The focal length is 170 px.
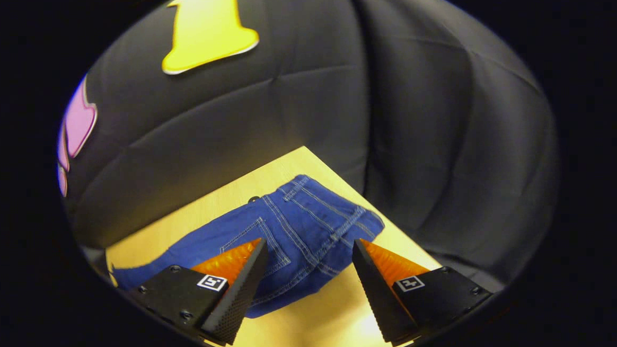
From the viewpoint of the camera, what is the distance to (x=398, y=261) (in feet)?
0.30

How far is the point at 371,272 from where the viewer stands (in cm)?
8.8

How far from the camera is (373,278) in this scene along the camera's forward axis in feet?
0.27

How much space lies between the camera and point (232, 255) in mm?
107

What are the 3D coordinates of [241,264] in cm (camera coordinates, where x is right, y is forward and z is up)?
(-4.6, 9.5, -7.2)

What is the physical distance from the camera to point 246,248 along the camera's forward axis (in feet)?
0.41

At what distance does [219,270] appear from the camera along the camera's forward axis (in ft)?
0.26

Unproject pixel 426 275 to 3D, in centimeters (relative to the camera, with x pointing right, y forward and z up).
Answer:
(6.7, 6.1, -6.6)

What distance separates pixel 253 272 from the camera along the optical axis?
0.10 m

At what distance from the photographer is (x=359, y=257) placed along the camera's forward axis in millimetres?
120

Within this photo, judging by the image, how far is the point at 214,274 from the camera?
0.07 m
